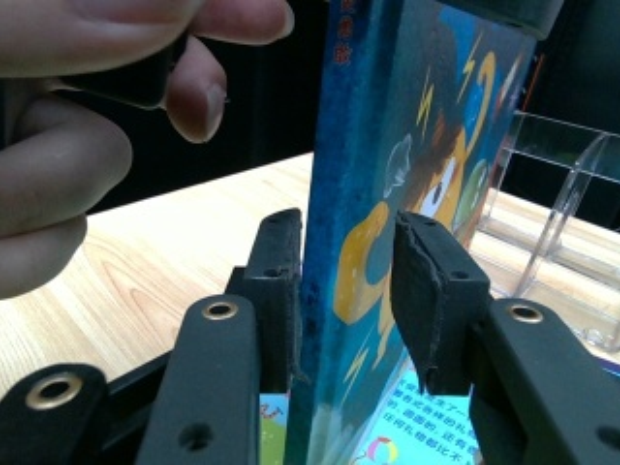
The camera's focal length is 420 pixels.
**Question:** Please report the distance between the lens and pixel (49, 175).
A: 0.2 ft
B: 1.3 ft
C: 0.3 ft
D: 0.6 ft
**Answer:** C

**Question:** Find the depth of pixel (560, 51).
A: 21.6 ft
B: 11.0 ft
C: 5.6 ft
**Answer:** C

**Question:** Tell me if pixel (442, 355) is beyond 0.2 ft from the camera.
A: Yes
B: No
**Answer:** A

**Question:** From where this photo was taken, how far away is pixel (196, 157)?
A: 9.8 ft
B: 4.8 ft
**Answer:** B

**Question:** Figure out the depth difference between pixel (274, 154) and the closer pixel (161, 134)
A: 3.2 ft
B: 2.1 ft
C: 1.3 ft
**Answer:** C

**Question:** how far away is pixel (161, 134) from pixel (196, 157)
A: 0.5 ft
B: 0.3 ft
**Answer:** A

